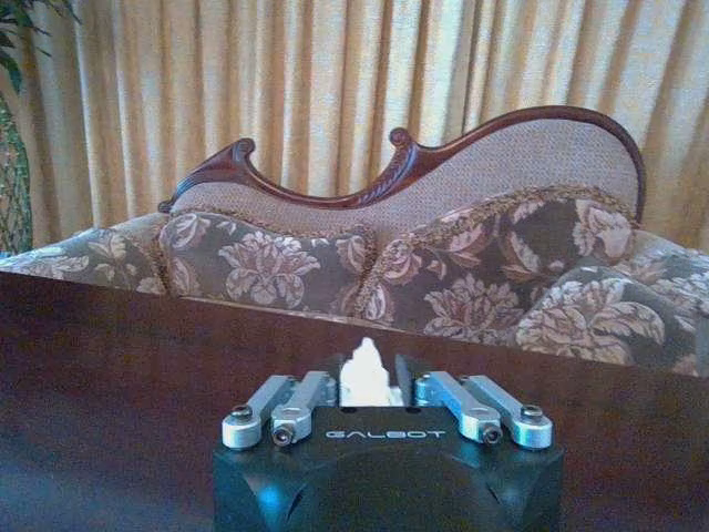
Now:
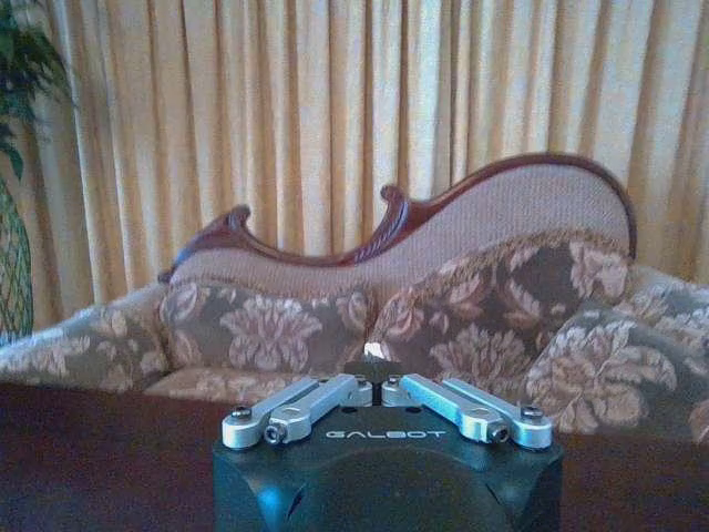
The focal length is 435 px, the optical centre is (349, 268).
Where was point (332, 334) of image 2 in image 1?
[330, 273]
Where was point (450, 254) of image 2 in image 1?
[454, 203]
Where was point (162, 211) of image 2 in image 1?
[165, 140]
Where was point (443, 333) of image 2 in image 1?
[440, 280]
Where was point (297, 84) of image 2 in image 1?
[312, 15]
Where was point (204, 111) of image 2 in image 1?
[212, 36]
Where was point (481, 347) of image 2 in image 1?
[475, 297]
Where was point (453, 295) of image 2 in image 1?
[453, 243]
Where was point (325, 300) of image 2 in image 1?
[324, 240]
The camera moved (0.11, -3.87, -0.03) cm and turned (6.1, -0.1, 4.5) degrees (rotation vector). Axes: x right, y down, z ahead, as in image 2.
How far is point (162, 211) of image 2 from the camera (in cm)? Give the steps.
Match in image 1: (165, 140)
Lens distortion: small
With the camera's turn undone = (165, 140) rotated by (-6.1, 0.1, -4.5) degrees = (163, 203)
Shift in y = 203 - 211 = -8 px, too small to triangulate
Depth by eye ≈ 223.8 cm
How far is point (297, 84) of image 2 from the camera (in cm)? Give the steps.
Match in image 1: (312, 15)
Lens distortion: small
With the camera's turn undone = (312, 15) rotated by (-6.1, 0.1, -4.5) degrees = (298, 77)
Shift in y = 77 - 84 = -7 px, too small to triangulate
Depth by eye ≈ 197.9 cm
